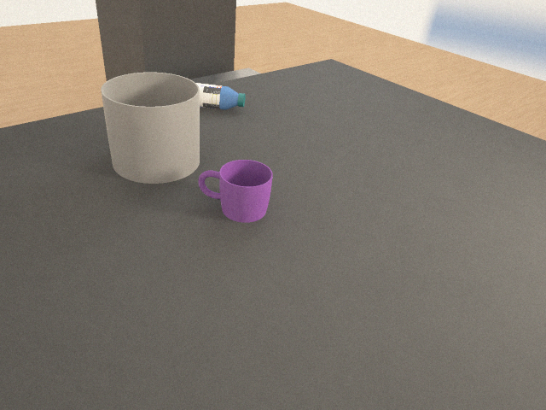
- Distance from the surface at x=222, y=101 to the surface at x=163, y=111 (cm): 32.6
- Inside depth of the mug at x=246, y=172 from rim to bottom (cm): 6.6
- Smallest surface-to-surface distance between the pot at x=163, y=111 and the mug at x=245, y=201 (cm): 7.1
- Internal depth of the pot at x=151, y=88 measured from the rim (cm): 12.8
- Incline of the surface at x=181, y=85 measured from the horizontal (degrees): 90
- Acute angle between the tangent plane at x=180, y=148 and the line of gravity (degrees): 1
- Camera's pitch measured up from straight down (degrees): 55
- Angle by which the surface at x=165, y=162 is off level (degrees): 89
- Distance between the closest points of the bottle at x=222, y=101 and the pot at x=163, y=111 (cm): 16.3
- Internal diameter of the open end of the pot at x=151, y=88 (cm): 15.1
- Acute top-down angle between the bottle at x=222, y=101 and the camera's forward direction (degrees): 88
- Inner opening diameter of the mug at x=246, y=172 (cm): 7.7
